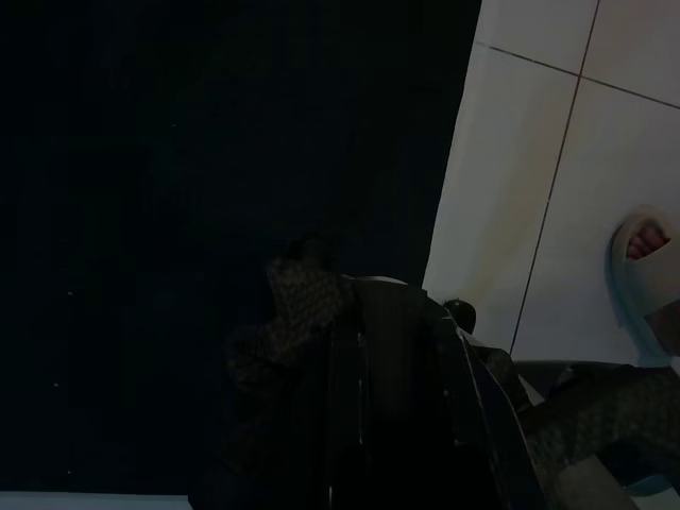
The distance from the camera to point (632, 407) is 108 mm.
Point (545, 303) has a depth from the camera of 742 mm.
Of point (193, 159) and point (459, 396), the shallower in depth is point (459, 396).
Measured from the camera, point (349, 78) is 606 mm away.
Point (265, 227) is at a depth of 625 mm.
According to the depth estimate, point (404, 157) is 644 mm from the camera.
